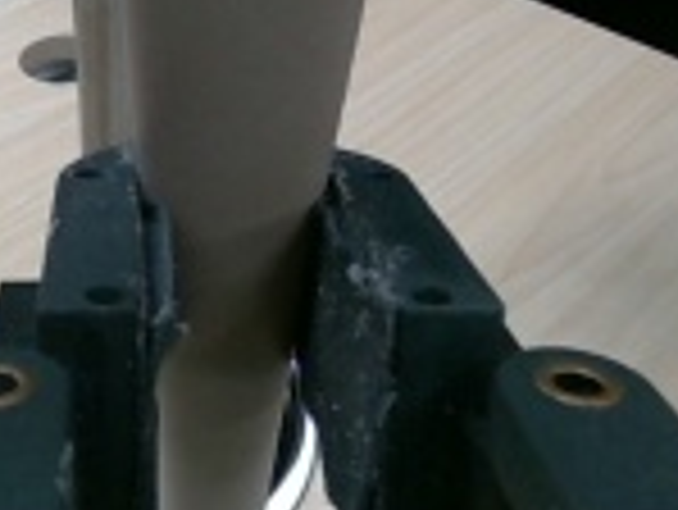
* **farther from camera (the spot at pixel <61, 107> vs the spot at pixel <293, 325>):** spot at pixel <61, 107>
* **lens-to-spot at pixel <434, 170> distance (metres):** 0.505
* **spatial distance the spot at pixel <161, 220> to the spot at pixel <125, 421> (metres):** 0.022
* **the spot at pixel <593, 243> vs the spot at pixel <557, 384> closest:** spot at pixel <557, 384>
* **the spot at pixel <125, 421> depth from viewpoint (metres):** 0.078
